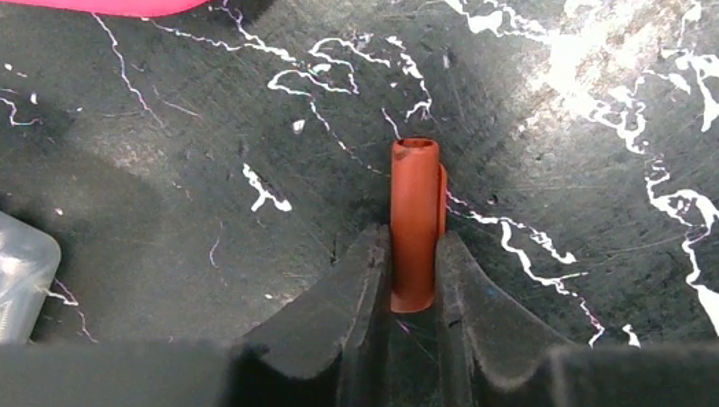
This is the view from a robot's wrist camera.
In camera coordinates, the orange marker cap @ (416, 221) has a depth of 5.4 inches.
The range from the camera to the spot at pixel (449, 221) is 5.9 inches.
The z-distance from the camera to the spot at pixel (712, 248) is 5.7 inches.
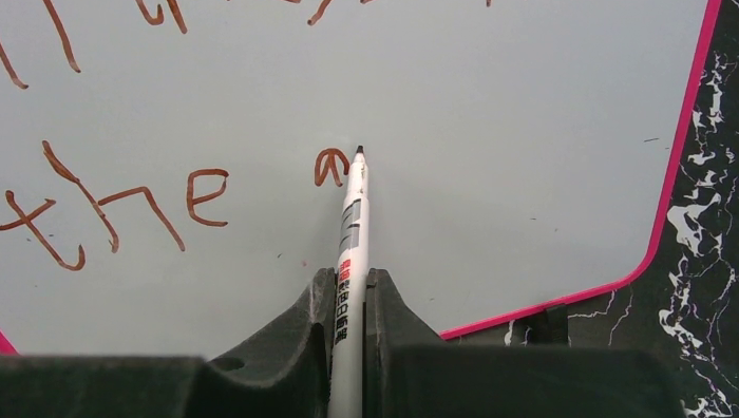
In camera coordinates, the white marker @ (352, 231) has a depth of 6.2 inches.
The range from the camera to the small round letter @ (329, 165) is 7.9 inches.
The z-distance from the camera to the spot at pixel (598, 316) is 11.6 inches.
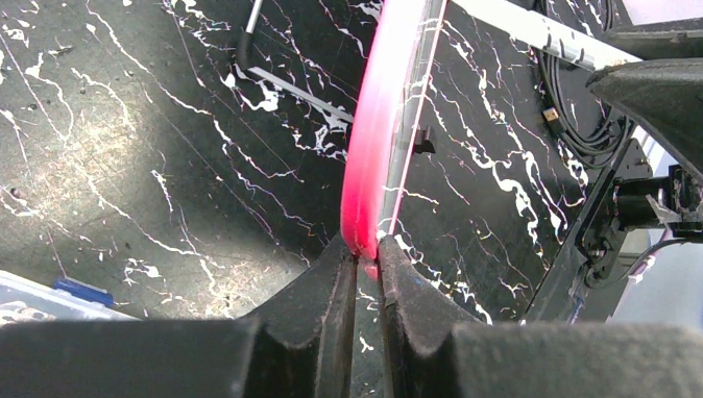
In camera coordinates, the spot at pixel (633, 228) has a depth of 20.9 inches.
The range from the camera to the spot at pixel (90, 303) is 8.6 inches.
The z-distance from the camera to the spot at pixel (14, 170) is 9.3 inches.
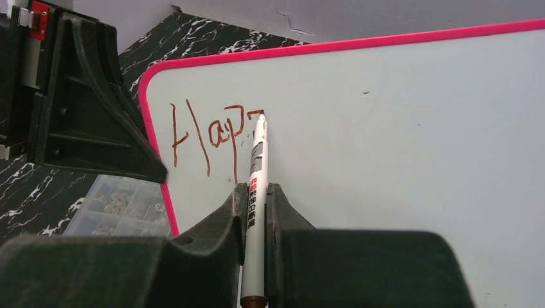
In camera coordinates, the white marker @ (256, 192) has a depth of 5.3 inches.
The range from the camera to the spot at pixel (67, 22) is 6.2 inches.
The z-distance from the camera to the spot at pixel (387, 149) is 7.7 inches.
